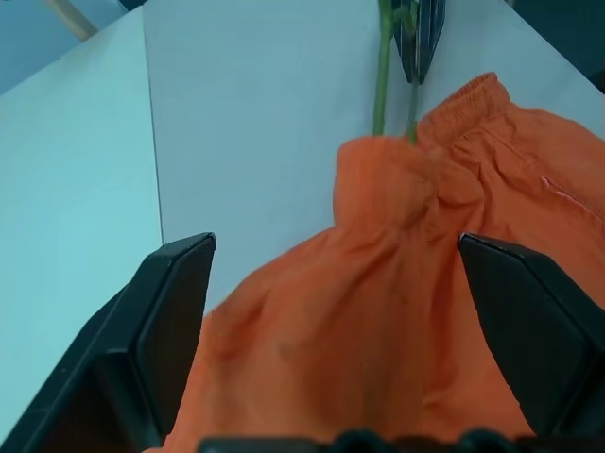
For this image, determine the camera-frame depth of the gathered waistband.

Maybe 252 mm.

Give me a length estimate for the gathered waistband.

Estimated 64 mm.

